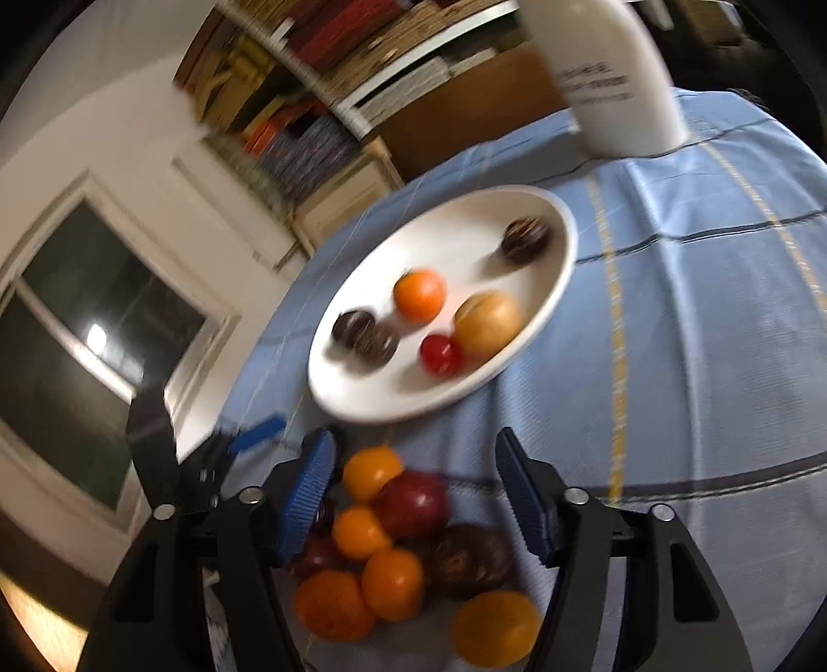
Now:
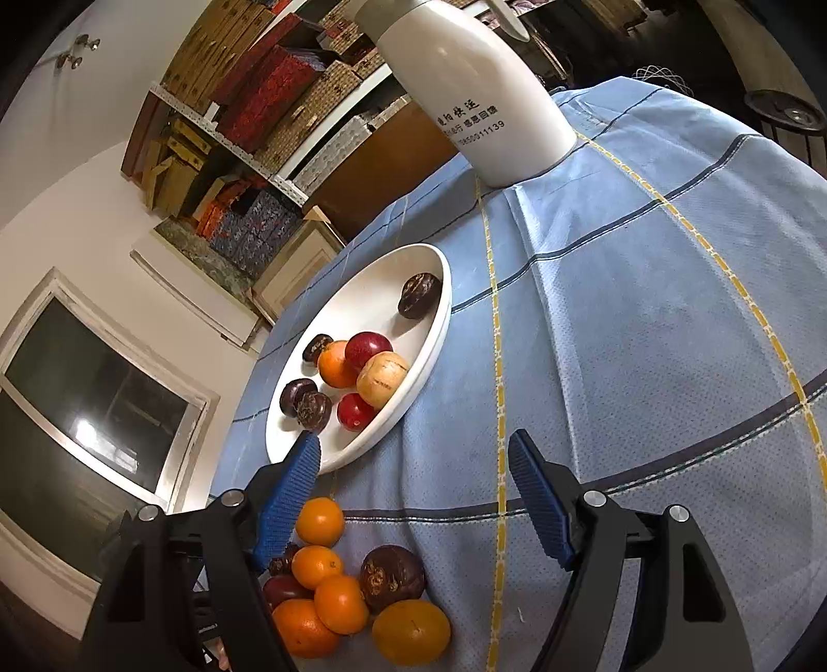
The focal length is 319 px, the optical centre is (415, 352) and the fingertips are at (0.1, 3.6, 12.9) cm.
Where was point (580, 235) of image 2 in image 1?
[701, 229]
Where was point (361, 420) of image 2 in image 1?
[450, 364]
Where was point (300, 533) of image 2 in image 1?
[350, 489]
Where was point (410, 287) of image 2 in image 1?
[518, 229]
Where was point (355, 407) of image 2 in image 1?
[445, 348]
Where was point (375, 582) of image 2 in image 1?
[453, 567]
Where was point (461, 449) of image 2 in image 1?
[571, 421]
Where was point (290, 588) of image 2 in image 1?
[327, 556]
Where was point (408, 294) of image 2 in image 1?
[515, 237]
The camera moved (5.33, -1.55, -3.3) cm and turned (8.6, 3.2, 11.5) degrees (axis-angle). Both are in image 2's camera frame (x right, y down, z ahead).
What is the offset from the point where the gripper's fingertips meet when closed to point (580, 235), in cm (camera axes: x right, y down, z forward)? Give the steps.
Match in image 1: (701, 229)
Lens distortion: too large to triangulate
Estimated depth ≈ 20.2 cm
Right of the camera ≈ 12.2 cm
Down from the camera ≈ -8.7 cm
From the fingertips = (right, down, depth) - fingertips = (12.2, -8.7, 20.2) - (0.1, 3.6, 12.9) = (12.1, -12.3, 7.3) cm
Would closing now pinch that exact spot? no
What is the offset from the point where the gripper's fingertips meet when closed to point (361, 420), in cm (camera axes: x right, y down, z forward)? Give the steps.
Match in image 1: (450, 364)
Lens distortion: small
Without the rotation = (450, 364) rotated by (-8.6, -3.2, -11.5) degrees = (439, 407)
Disparity in x = 439 - 361 = 78 px
Pixels from centre = 439 - 415 = 24 px
Depth = (focal length · move right - pixels from centre · move ahead) / disparity = (319 · 5.33 - 24 · (-3.3)) / 78 = (1700.27 - (-79.2)) / 78 = 1779.47 / 78 = 22.8 cm
Right of the camera ≈ -4.0 cm
Down from the camera ≈ 5.0 cm
From the fingertips = (right, down, depth) - fingertips = (-4.0, 5.0, 22.8) - (0.1, 3.6, 12.9) = (-4.1, 1.4, 9.9) cm
Would closing now pinch that exact spot? no
